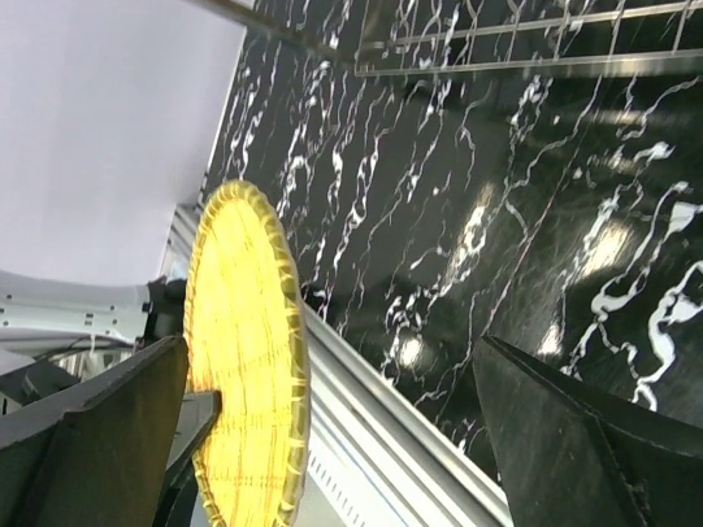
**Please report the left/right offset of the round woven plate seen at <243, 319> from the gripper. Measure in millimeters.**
left: 43 millimeters

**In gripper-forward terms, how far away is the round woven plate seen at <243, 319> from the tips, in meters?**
0.064 meters

